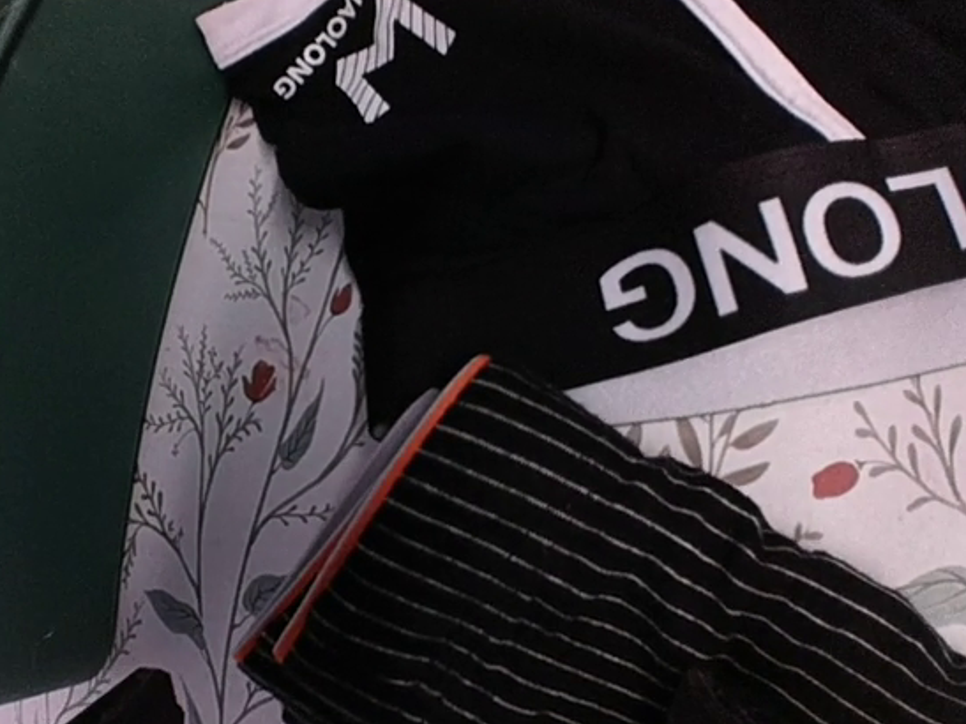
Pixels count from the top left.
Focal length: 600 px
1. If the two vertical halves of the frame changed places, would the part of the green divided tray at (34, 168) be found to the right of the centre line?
Yes.
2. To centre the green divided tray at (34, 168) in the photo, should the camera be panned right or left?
Left.
